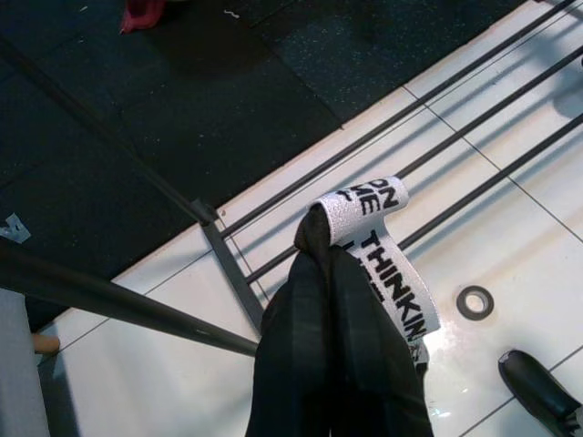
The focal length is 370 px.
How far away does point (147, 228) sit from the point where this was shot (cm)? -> 85 cm.
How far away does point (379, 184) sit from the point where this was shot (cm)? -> 12 cm.
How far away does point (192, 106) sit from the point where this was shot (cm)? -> 97 cm.
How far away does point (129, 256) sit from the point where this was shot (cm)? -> 83 cm.
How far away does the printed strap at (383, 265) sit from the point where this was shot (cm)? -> 12 cm.
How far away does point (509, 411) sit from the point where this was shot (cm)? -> 58 cm.
